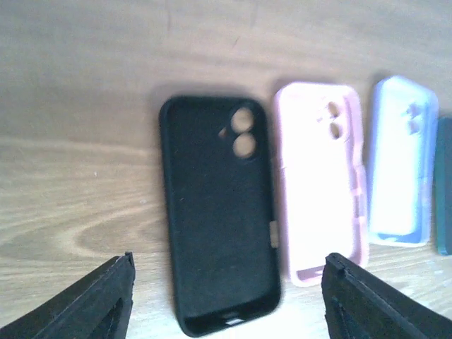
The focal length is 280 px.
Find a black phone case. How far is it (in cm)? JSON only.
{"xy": [219, 192], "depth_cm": 18.5}
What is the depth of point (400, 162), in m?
0.263
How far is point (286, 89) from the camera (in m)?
0.207
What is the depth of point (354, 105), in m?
0.236
